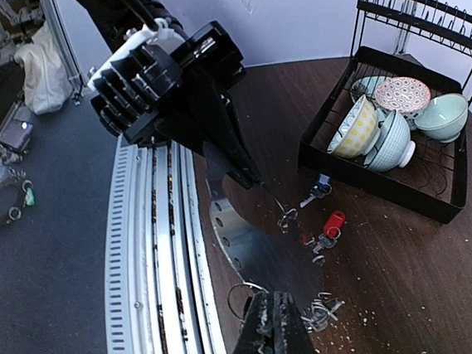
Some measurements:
Q1. Right or left: which way to slide the gripper toward the red-tagged key at column 336, row 220?
[A] right [B] left
A1. A

Q2. Would a 20 cm advance of the TCP along its approach vector fall short of the red-tagged key at column 336, row 220?
[A] Yes [B] No
A2. A

